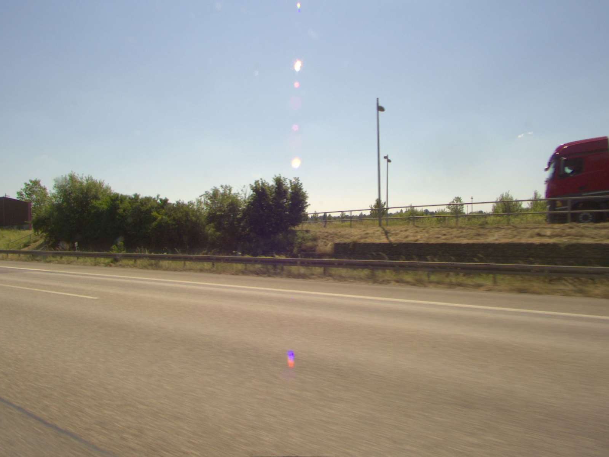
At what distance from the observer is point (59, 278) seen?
13799mm

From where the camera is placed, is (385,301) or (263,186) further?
(263,186)

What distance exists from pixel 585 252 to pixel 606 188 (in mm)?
4746

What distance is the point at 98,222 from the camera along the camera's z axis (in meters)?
28.2

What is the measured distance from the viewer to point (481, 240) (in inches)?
599

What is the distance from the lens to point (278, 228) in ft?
68.6

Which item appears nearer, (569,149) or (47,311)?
(47,311)

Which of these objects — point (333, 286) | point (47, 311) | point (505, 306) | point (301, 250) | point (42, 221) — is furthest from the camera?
point (42, 221)

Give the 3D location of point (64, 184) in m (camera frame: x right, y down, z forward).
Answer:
(-20.44, -3.58, 31.12)

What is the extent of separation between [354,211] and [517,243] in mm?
8746

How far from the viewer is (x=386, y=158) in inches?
1253

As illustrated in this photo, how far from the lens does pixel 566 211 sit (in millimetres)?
16652

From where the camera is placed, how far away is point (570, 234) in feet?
45.8

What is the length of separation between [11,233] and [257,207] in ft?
115

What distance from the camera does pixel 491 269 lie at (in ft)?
38.4

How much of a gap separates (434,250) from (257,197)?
9.75 metres

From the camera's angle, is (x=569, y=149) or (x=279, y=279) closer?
(x=279, y=279)

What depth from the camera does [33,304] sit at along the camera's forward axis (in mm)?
8437

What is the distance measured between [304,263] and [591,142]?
13.1 metres

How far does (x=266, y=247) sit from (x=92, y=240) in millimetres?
17669

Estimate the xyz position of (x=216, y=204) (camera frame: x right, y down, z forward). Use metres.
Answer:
(-5.21, -1.38, 21.96)

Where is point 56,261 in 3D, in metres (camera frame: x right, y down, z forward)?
(-16.21, 2.07, 23.70)

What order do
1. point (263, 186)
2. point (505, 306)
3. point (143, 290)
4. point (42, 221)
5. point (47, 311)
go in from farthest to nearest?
point (42, 221) → point (263, 186) → point (143, 290) → point (505, 306) → point (47, 311)
